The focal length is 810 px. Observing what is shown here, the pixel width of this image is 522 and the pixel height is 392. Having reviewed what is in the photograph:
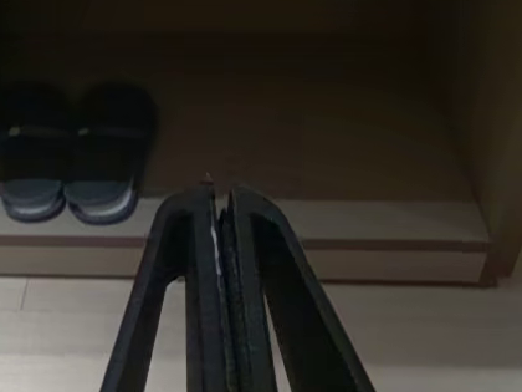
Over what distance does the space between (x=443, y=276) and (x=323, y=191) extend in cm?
18.3

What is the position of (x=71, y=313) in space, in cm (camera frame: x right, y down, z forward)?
(-23.5, 14.3, 97.2)

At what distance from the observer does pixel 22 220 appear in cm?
97.6

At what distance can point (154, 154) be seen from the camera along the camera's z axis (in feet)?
3.606

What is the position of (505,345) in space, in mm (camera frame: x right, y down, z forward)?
(282, 176, 990)

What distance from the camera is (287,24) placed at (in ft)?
4.458

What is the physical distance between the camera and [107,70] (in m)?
1.250

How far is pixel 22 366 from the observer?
2.965 feet

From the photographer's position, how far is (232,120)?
1.174 meters

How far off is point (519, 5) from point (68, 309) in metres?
0.623

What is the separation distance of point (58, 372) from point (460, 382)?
18.04 inches

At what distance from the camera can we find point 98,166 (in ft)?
3.357

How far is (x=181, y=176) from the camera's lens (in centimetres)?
104.8

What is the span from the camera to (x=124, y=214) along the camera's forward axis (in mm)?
994

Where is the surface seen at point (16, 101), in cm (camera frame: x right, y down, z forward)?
(-34.3, -13.3, 110.7)
